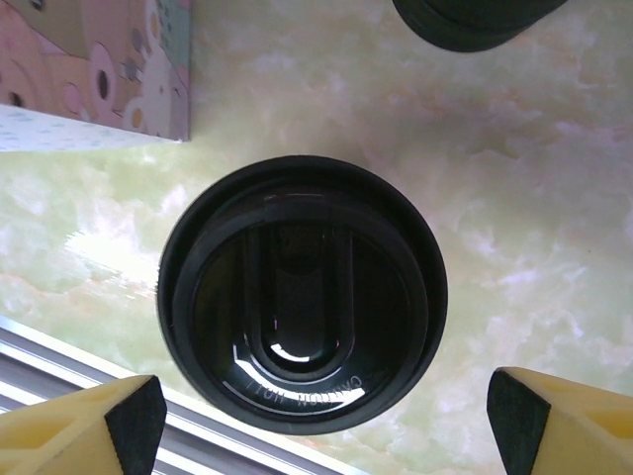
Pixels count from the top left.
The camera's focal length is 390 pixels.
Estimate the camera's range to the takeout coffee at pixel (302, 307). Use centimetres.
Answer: 10.4 cm
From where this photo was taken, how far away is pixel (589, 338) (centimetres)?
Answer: 23.8 cm
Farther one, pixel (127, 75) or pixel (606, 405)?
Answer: Pixel (127, 75)
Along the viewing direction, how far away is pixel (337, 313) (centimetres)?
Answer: 10.4 cm
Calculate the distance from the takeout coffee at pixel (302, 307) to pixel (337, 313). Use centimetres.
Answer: 1.0 cm
